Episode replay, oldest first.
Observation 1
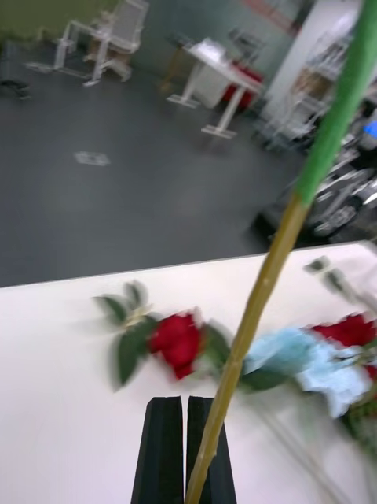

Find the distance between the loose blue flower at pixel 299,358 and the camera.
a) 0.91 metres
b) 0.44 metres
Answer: b) 0.44 metres
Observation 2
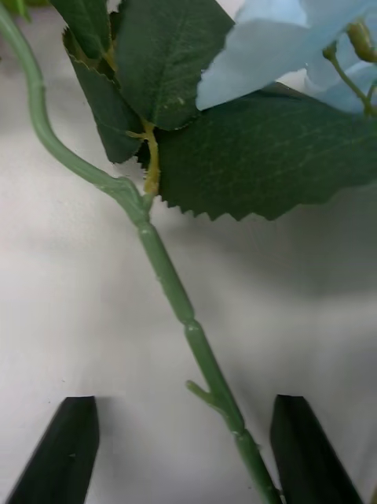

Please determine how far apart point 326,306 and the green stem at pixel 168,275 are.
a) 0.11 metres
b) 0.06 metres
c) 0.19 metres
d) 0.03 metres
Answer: b) 0.06 metres
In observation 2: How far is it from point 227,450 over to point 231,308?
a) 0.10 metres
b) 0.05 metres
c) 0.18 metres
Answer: b) 0.05 metres
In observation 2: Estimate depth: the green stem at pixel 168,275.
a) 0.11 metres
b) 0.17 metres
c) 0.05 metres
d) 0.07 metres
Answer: a) 0.11 metres
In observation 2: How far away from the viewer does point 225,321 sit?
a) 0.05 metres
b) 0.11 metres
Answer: b) 0.11 metres
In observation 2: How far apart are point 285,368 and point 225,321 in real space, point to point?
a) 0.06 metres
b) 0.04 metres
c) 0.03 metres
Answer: c) 0.03 metres
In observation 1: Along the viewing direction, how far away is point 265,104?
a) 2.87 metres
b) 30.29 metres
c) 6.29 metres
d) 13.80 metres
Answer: c) 6.29 metres
